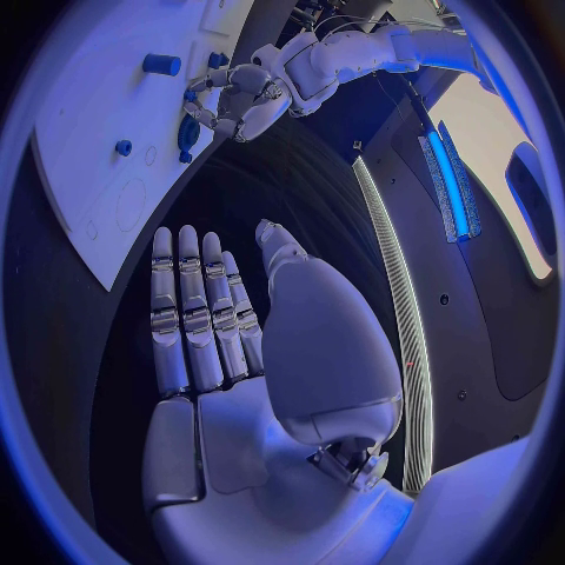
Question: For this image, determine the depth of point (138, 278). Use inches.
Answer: Relative to the camera, point (138, 278) sits at a depth of 8.6 in.

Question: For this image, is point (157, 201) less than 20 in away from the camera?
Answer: Yes.

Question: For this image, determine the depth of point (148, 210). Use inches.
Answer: In camera coordinates, point (148, 210) has a depth of 8.0 in.

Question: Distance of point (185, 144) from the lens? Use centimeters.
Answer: In camera coordinates, point (185, 144) has a depth of 21.4 cm.

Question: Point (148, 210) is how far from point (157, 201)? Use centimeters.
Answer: Point (157, 201) and point (148, 210) are 2.4 cm apart.

